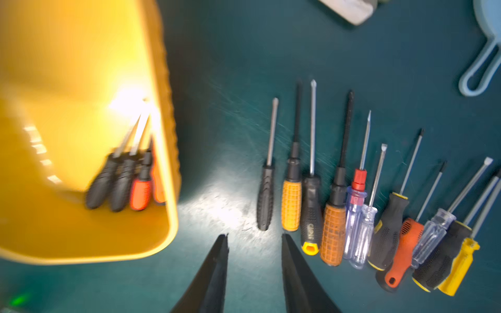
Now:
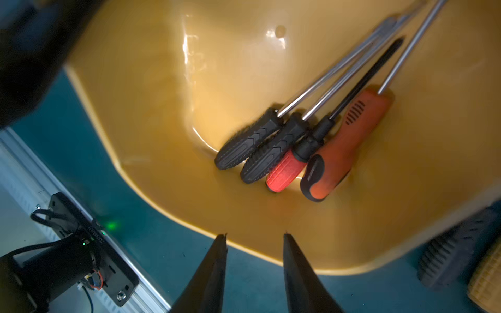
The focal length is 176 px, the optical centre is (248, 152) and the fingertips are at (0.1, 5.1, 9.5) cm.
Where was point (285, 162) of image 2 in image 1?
[135, 186]
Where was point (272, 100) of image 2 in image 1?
[109, 145]
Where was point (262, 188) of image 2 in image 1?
[129, 211]
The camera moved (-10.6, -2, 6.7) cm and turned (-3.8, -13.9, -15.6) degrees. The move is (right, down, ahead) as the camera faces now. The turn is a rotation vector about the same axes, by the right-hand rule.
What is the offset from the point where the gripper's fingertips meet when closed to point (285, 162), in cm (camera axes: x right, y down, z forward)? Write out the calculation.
Match in image 1: (135, 186)
Lens distortion: small
Without the rotation = (135, 186) rotated by (3.8, 13.9, 15.6) degrees = (185, 149)
Shift in x = 185 − 285 = -100 px
Pixels from centre = 185 − 248 = -63 px
Depth = (focal length × move right − pixels from centre × move ahead) / shift = (176 × (-10.6) − (-63) × 6.7) / (-100) = (-1865.6 − (-422.1)) / (-100) = -1443.5 / (-100) = 14.4 cm
Right of the camera = (x − centre x) × depth / focal length = (285 − 248) × 14.4 / 176 = 3.0 cm
Down from the camera = (y − centre y) × depth / focal length = (162 − 152) × 14.4 / 176 = 0.8 cm
From the fingertips = (right, down, depth) − fingertips = (3.0, 0.8, 14.4) − (0.1, 5.1, 9.5) = (2.9, -4.3, 4.9) cm
If I closed now, would that point be between the fingertips? no
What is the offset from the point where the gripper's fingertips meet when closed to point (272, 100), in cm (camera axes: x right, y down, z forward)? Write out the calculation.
Match in image 1: (109, 145)
Lens distortion: small
Without the rotation = (109, 145) rotated by (3.8, 13.9, 15.6) degrees = (174, 108)
Shift in x = 174 − 272 = -98 px
Pixels from centre = 174 − 248 = -74 px
Depth = (focal length × move right − pixels from centre × move ahead) / shift = (176 × (-10.6) − (-74) × 6.7) / (-98) = (-1865.6 − (-495.8)) / (-98) = -1369.8 / (-98) = 14.0 cm
Right of the camera ≈ 1.9 cm
Down from the camera ≈ -3.9 cm
From the fingertips = (right, down, depth) − fingertips = (1.9, -3.9, 14.0) − (0.1, 5.1, 9.5) = (1.8, -9.0, 4.5) cm
If I closed now, would that point be between the fingertips? no
